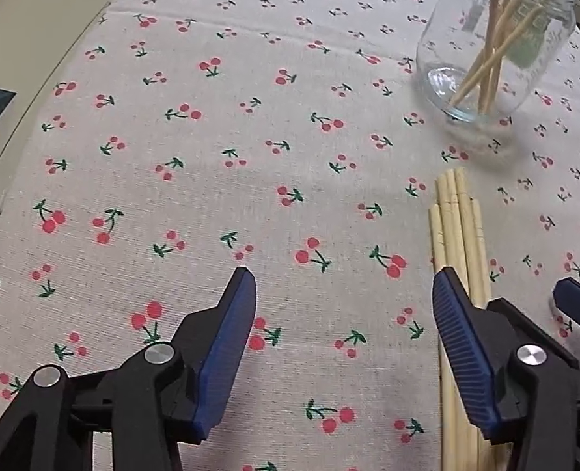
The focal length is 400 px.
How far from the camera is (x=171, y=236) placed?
0.17 metres

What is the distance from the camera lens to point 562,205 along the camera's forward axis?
0.22 meters

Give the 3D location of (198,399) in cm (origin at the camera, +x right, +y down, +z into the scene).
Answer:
(-1.9, 3.4, 7.7)

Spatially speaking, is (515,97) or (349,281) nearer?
(349,281)

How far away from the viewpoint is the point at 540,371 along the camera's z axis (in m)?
0.07

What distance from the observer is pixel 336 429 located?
0.471 ft

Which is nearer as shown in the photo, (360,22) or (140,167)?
(140,167)

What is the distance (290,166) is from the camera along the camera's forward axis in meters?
0.20

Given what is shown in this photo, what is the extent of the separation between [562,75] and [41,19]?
1160 mm

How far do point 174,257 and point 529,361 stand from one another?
139 millimetres

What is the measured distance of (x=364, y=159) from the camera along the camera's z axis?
0.693ft

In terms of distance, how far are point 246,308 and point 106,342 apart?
0.224ft

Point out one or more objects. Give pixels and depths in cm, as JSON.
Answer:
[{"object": "desk", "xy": [189, 115], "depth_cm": 20.5}]

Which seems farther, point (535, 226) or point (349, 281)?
point (535, 226)

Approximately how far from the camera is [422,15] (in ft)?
0.98

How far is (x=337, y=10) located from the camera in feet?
0.91

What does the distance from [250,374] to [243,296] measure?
4.9 cm

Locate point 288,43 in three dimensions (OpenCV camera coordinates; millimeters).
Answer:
(-4, -127, 247)
